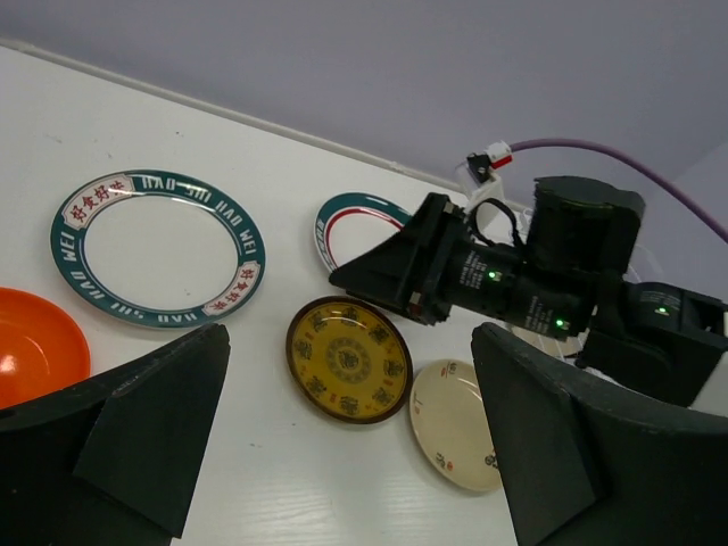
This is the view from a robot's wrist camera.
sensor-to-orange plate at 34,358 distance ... 351 mm
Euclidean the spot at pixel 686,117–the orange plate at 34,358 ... 1004 mm
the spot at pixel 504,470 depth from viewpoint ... 119 mm
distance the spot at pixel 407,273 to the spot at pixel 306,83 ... 429 mm
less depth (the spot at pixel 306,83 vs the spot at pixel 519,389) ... the spot at pixel 519,389
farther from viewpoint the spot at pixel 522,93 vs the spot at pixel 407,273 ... the spot at pixel 522,93
